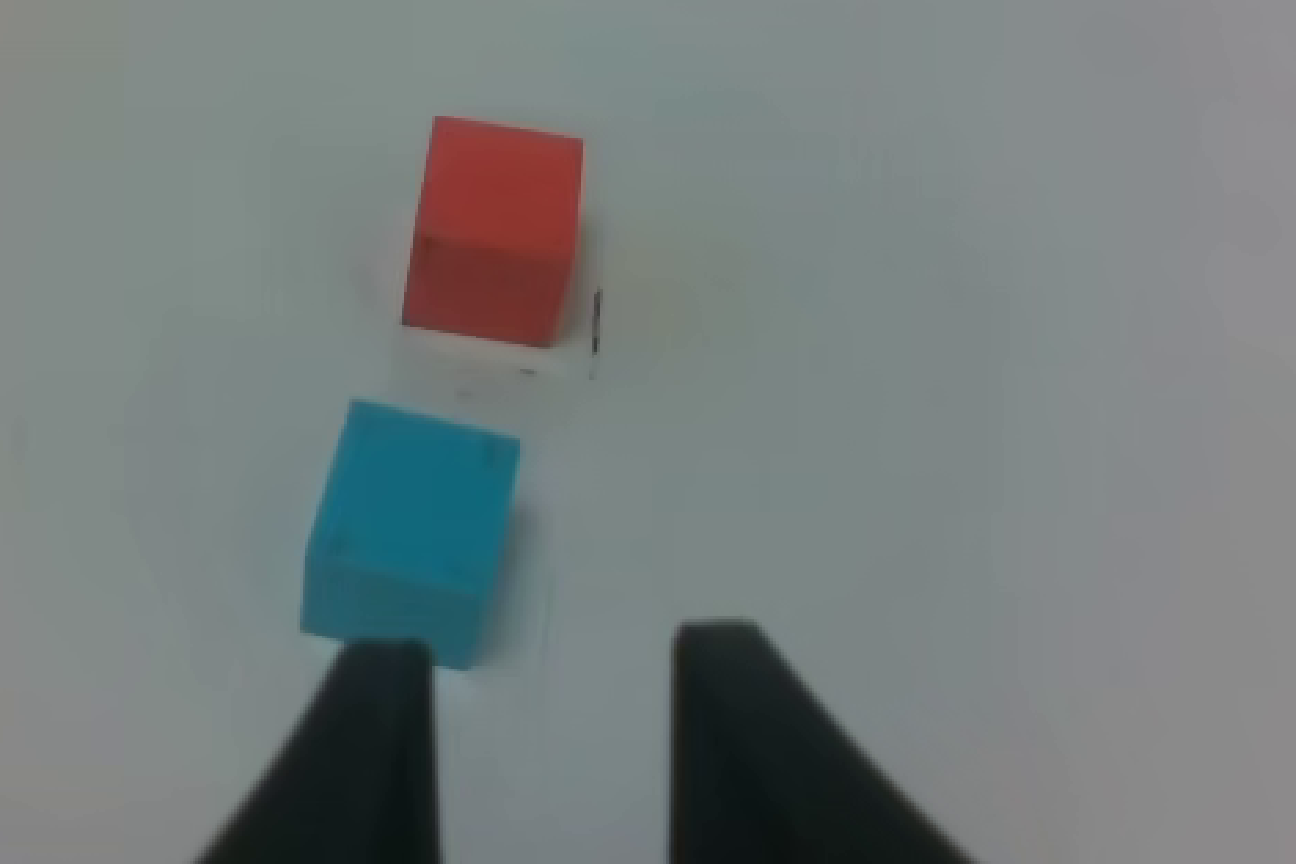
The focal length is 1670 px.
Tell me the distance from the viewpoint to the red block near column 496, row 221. 408 millimetres
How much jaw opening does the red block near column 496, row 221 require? 39 millimetres
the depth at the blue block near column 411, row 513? 361 millimetres
